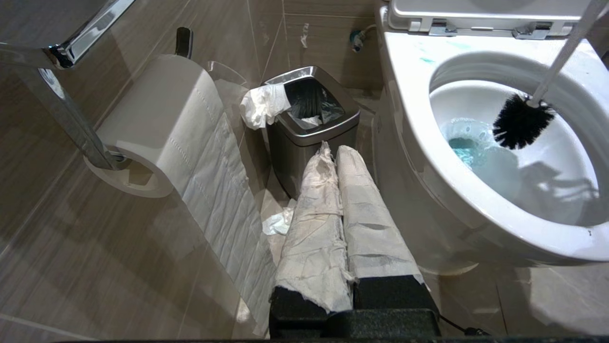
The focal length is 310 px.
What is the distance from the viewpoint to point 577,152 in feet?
1.779

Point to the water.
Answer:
(464, 148)

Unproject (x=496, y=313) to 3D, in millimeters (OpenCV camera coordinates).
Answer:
(459, 332, 733)

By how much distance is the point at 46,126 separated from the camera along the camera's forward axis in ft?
0.726

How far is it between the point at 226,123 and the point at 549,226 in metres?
0.403

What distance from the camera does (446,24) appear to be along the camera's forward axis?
62.3 cm

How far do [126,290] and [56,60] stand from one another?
0.266 meters

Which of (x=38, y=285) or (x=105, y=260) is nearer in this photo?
(x=38, y=285)

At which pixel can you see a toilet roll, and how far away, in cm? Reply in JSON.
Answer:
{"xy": [157, 124], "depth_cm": 21.8}

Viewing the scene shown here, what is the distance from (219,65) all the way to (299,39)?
0.642 metres

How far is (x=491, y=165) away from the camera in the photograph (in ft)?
2.152

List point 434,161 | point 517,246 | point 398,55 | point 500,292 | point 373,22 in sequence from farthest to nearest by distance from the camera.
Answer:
point 373,22, point 500,292, point 398,55, point 434,161, point 517,246

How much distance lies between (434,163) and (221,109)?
0.308m

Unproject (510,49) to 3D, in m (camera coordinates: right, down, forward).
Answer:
(0.407, -0.245, 0.606)

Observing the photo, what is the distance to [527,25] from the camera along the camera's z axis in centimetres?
60.9

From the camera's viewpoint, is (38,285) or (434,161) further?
(434,161)

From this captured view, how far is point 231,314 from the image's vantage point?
0.706 metres

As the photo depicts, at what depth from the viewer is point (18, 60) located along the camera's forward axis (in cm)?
14.5

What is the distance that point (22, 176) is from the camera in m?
0.209
